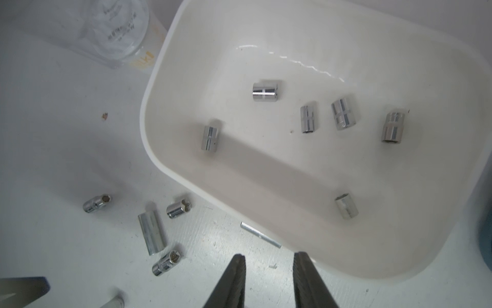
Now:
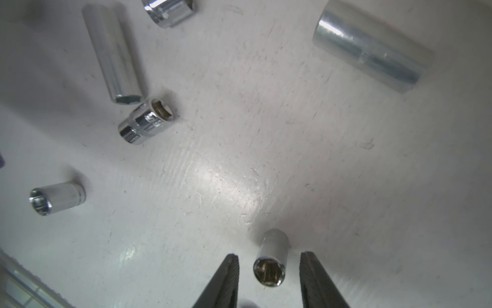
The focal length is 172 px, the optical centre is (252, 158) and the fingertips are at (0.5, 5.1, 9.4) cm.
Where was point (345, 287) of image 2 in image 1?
out of view
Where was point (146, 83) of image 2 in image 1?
[166, 239]
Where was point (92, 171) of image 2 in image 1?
[129, 289]
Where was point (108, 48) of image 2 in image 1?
[147, 229]
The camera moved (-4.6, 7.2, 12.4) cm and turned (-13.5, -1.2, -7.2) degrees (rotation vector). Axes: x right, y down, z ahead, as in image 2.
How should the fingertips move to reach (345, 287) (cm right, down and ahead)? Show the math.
In image 1: out of view, so can't triangulate
Estimated depth ≈ 10.2 cm
Right of the camera ≈ 5.5 cm
Down from the camera ≈ 7.1 cm
From the fingertips = (right, down, depth) − fingertips = (5.5, 7.1, 10.2) − (0.5, 5.1, 9.4) = (5.0, 2.0, 0.8) cm
Between the fingers? no
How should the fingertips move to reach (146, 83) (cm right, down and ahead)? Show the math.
In image 1: (166, 239)
Lens distortion: small, but non-square pixels can throw off triangulation
Estimated depth ≈ 11.0 cm
Right of the camera ≈ -6.8 cm
Down from the camera ≈ -4.5 cm
From the fingertips = (right, down, depth) − fingertips = (-6.8, -4.5, 11.0) − (0.5, 5.1, 9.4) = (-7.3, -9.6, 1.6) cm
Between the fingers? no
